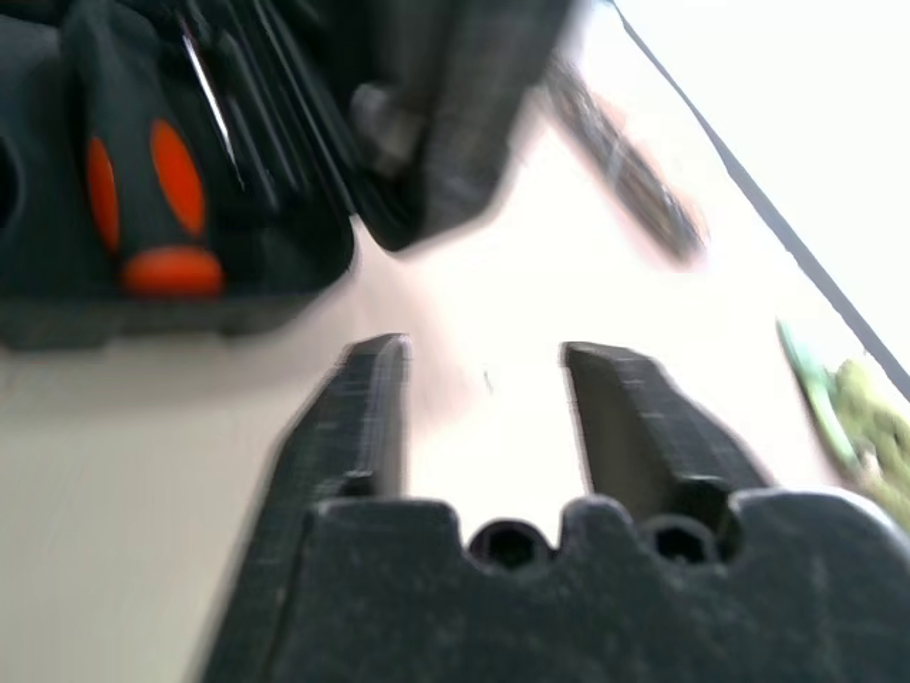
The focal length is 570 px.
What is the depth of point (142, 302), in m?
0.128
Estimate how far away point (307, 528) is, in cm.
6.3
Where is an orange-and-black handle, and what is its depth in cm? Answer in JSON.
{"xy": [147, 192], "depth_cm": 13.8}
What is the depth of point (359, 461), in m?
0.070
